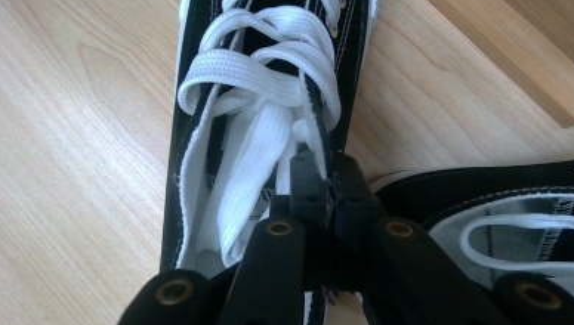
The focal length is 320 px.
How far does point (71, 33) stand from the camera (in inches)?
6.93

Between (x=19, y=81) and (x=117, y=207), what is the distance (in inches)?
3.52

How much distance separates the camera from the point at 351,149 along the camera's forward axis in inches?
6.47

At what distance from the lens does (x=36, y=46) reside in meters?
0.176

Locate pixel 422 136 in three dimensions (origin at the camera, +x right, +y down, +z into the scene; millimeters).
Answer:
(69, -13, 163)

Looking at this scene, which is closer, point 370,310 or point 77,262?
point 370,310

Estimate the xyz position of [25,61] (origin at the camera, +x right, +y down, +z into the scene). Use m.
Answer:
(-0.143, -0.056, 0.176)

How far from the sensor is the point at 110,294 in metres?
0.161

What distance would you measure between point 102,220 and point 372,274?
5.75 inches

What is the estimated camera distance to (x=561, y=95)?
154mm

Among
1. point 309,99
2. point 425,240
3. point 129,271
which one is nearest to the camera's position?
point 425,240

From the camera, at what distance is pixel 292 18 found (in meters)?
0.110

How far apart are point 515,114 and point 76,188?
0.230m

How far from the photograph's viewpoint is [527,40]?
6.15 inches

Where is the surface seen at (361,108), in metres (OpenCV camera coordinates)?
(0.039, -0.028, 0.166)

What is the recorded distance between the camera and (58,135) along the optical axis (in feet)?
0.560

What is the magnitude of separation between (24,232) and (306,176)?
16.3cm

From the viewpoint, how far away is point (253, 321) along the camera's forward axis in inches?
1.93

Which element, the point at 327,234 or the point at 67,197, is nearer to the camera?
the point at 327,234

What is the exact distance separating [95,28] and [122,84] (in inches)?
1.43

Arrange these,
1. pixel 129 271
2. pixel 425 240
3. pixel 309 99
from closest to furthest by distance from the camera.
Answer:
pixel 425 240 < pixel 309 99 < pixel 129 271

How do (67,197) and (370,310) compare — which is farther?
(67,197)
